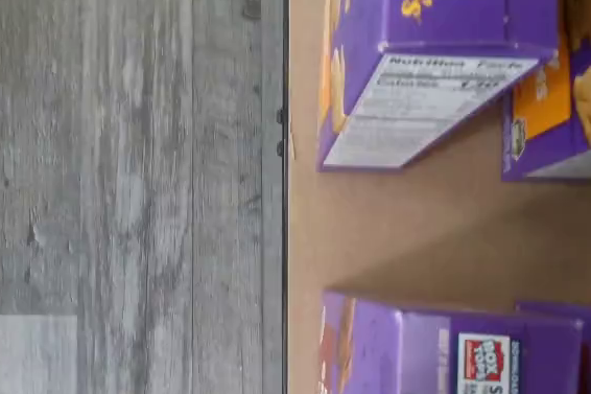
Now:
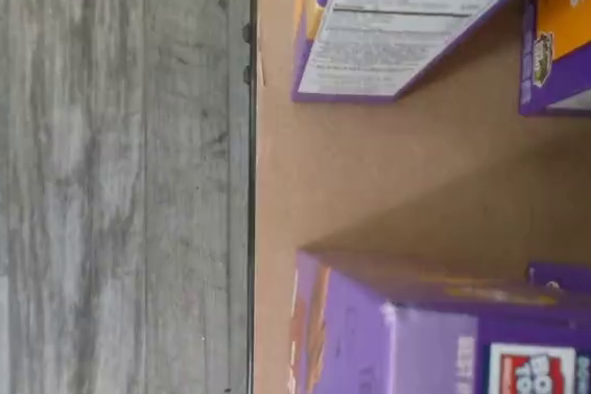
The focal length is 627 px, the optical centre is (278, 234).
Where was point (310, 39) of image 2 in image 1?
[336, 132]
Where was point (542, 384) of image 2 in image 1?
[490, 357]
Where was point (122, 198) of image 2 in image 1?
[173, 249]
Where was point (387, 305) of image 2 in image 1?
[397, 311]
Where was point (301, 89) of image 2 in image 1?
[326, 162]
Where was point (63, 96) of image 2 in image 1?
[125, 165]
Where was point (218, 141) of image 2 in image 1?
[253, 201]
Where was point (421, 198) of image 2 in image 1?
[423, 247]
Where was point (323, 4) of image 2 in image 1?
[348, 114]
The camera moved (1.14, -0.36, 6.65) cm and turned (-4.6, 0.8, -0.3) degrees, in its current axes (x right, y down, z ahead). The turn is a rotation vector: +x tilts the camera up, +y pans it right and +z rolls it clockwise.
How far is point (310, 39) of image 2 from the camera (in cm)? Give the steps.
Match in image 1: (336, 132)
Lens distortion: small
With the camera's turn undone = (336, 132) rotated by (4.6, -0.8, 0.3) degrees = (329, 80)
Disparity in y = 80 − 39 = 41 px
Pixels from centre = 80 − 234 = -154 px
Depth = (focal length × move down − pixels from centre × move ahead) ÷ disparity = (627 × (-0.36) − (-154) × 6.65) ÷ 41 = (-225.72 − (-1024.1)) ÷ 41 = 798.38 ÷ 41 = 19.5 cm
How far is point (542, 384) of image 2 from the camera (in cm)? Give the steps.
Match in image 1: (490, 357)
Lens distortion: small
With the camera's turn undone = (490, 357) rotated by (4.6, -0.8, 0.3) degrees = (477, 306)
Disparity in y = 306 − 384 = -78 px
Pixels from centre = 306 − 234 = 72 px
Depth = (focal length × move down − pixels from centre × move ahead) ÷ disparity = (627 × (-0.36) − 72 × 6.65) ÷ (-78) = (-225.72 − 478.8) ÷ (-78) = -704.52 ÷ (-78) = 9.0 cm
